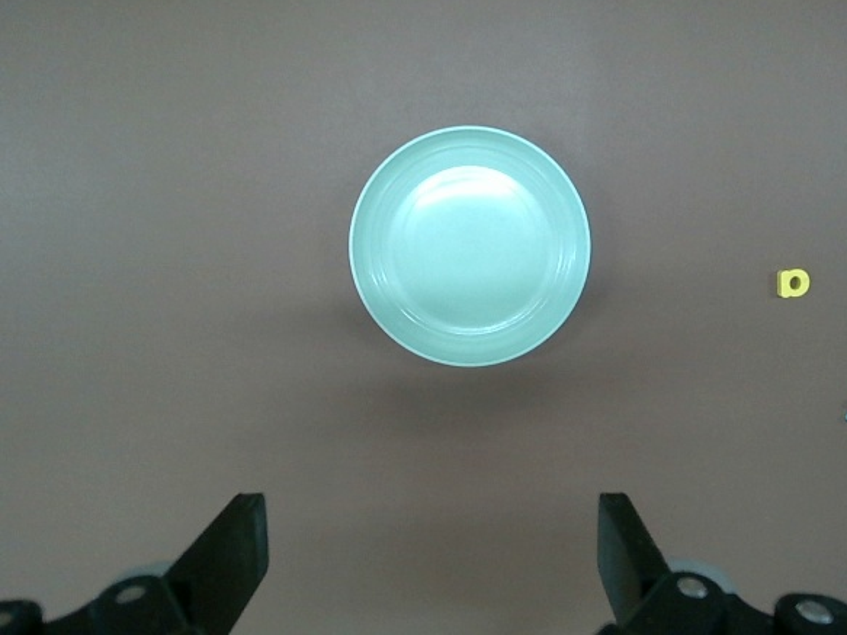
How far is the green plate seen at (468,246) from the end effector fingertips? -> 334 millimeters.
